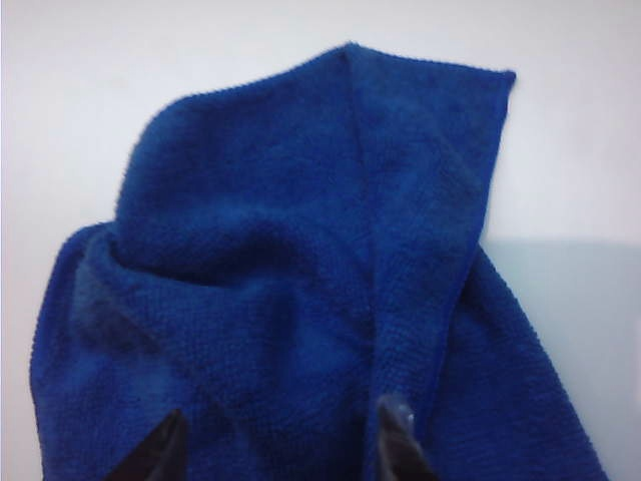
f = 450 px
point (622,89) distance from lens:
17.3 cm
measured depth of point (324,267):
15.5 cm
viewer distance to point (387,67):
18.2 cm
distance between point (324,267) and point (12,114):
17.8 cm
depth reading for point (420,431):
13.3 cm
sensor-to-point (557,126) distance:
17.3 cm
